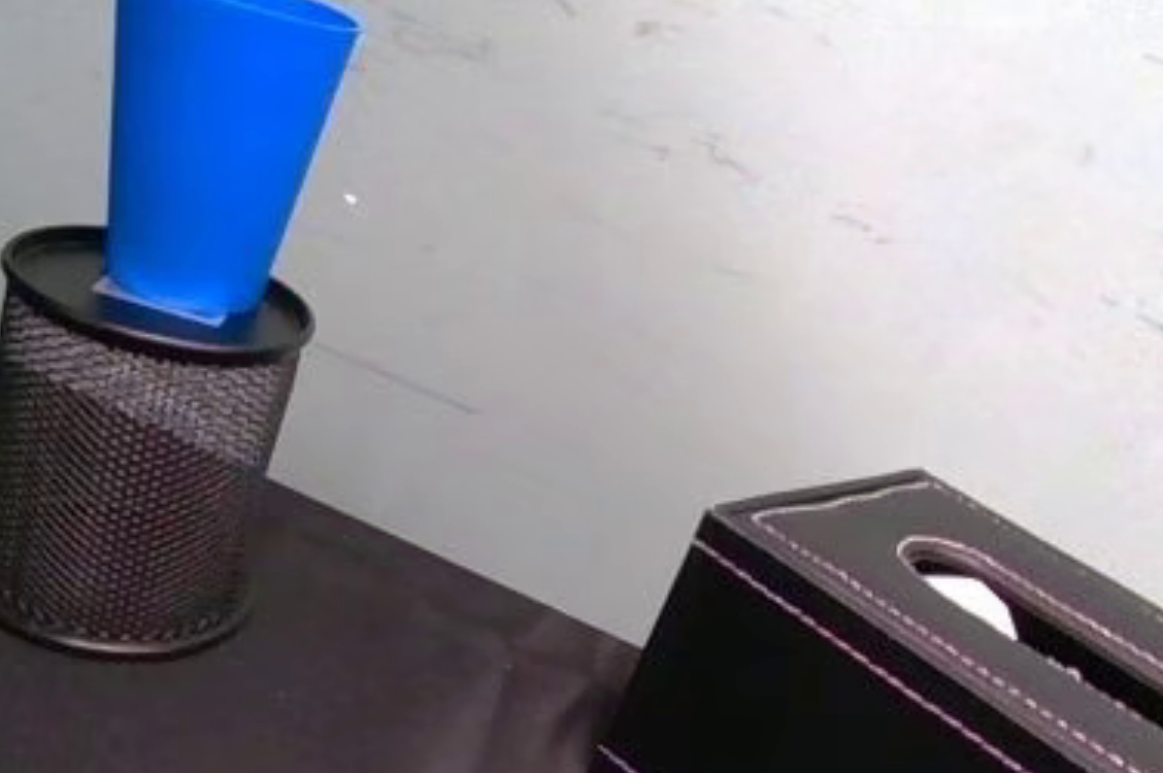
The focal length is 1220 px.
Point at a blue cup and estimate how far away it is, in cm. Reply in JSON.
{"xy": [227, 57], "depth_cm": 29.3}
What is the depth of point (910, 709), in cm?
29.0
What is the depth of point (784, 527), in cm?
32.8
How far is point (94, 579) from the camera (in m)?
0.332
